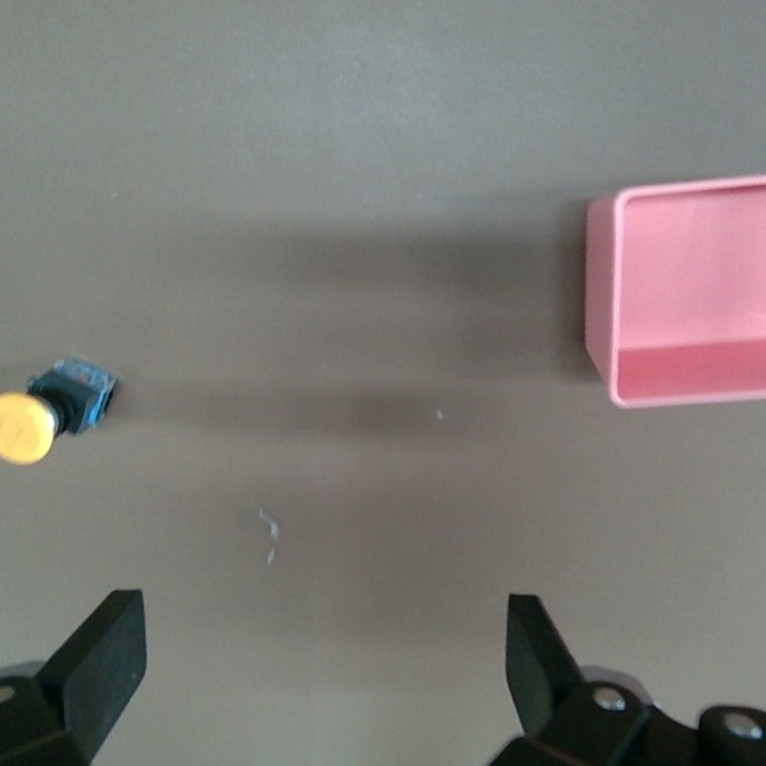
> Going to the yellow button at (19, 422) and then back again, does the gripper move leftward first, in the camera's view?
yes
> Which side of the yellow button at (19, 422) do I put my fingers on to slide it farther from the gripper, left or right, in the camera view?
right
> If the pink box at (731, 288) were slid straight up to the top edge of the photo, would it still be in the left half?
no
> Starting from the centre of the picture, which direction leads away from the pink box at (731, 288), left or right?
left
